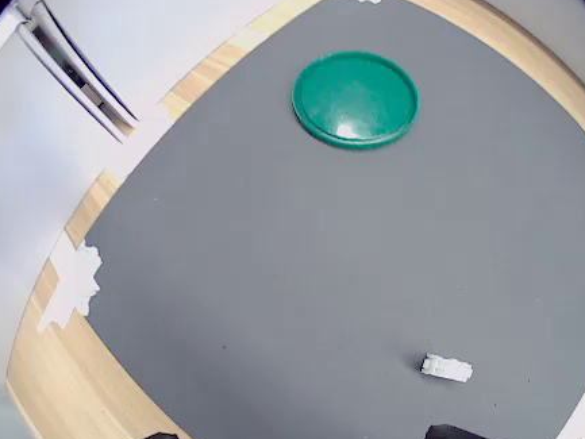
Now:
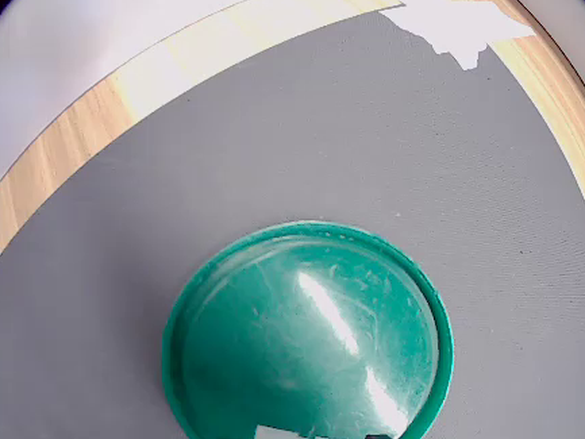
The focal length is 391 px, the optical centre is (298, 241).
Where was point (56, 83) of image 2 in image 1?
[200, 42]
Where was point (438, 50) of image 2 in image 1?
[361, 0]
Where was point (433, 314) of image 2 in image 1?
[393, 70]
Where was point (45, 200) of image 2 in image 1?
[209, 88]
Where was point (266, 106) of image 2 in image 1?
[302, 34]
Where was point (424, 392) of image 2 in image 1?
[408, 97]
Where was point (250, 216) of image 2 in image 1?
[311, 62]
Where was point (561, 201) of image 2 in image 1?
[447, 33]
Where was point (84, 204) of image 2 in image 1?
[236, 80]
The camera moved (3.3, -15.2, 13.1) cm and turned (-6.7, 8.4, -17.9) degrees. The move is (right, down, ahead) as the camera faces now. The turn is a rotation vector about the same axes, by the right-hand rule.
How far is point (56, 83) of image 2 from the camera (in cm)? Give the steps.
Same point in image 1: (200, 42)
Lens distortion: too large to triangulate
Depth ≈ 9.2 cm
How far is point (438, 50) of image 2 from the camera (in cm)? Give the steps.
Same point in image 1: (361, 0)
Lens distortion: too large to triangulate
Depth ≈ 12.7 cm
